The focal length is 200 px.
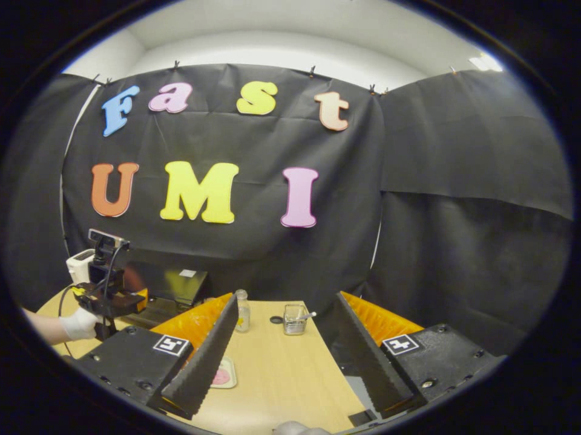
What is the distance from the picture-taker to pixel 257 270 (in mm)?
871

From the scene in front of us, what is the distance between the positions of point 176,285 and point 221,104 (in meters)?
0.979

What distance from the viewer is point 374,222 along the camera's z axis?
939 mm

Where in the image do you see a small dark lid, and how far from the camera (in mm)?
[275,319], 655 mm

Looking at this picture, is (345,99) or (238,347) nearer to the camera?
(238,347)

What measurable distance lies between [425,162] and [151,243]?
1.304 metres

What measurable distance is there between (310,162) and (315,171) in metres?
0.060

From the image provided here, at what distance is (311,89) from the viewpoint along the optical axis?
2.983ft

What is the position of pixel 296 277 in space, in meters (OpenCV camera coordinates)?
(0.033, 0.329, 0.907)

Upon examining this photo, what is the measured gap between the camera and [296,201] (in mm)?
882

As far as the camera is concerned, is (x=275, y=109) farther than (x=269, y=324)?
Yes

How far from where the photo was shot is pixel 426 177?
2.186ft

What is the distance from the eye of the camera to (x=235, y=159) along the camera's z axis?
2.752 ft

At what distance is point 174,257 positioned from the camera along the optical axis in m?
0.768

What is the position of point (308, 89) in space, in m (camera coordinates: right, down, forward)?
(0.119, -0.860, 0.907)

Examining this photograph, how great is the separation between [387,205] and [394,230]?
6.30 inches

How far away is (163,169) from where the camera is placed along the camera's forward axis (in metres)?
0.748

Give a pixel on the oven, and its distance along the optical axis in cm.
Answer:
[169, 287], 46.8 cm

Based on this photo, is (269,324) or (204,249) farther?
(204,249)
